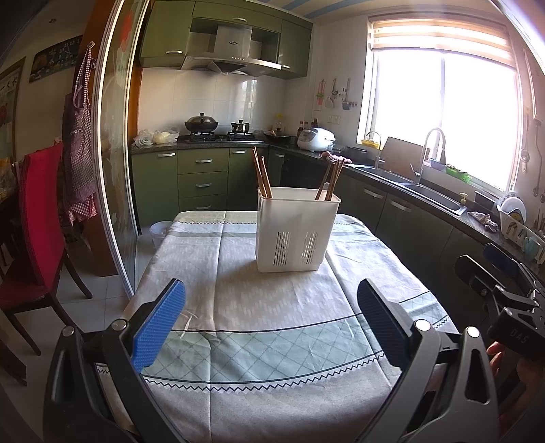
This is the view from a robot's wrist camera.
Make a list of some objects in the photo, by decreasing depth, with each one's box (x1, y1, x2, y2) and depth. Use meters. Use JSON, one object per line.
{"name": "black wok with lid", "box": [185, 113, 218, 133], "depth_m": 1.656}
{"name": "white rice cooker", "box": [297, 127, 336, 151], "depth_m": 1.616}
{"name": "small black pot", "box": [344, 146, 367, 164], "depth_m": 1.536}
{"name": "stainless steel range hood", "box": [181, 25, 281, 76], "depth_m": 1.499}
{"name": "white plastic bucket", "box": [150, 221, 172, 249], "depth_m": 1.495}
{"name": "wooden cutting board", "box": [380, 137, 422, 180], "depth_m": 1.295}
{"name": "stainless steel sink", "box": [348, 165, 411, 184], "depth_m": 1.245}
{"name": "stainless steel sink", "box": [404, 184, 466, 215], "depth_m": 0.979}
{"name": "white plastic bucket", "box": [255, 187, 341, 272], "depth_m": 0.365}

